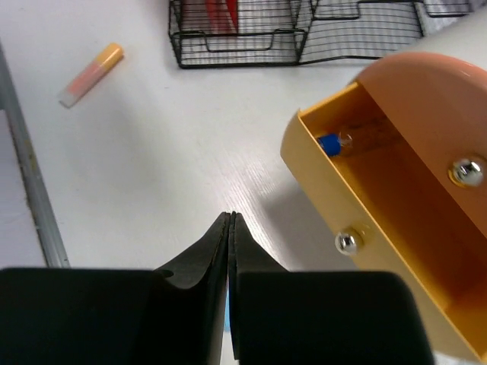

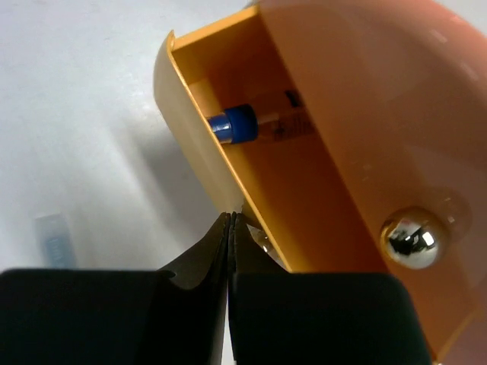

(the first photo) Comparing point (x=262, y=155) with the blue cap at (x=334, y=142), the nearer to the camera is the blue cap at (x=334, y=142).
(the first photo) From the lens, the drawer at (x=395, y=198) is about 30.1cm away.
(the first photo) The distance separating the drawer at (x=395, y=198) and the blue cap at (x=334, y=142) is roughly 8.8cm.
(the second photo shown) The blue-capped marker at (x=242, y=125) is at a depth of 17.1cm.
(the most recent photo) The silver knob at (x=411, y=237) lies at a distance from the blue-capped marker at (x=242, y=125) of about 10.4cm.
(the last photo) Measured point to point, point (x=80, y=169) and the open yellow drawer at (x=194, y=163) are 14.2cm apart.
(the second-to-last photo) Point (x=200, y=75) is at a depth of 45.4cm.
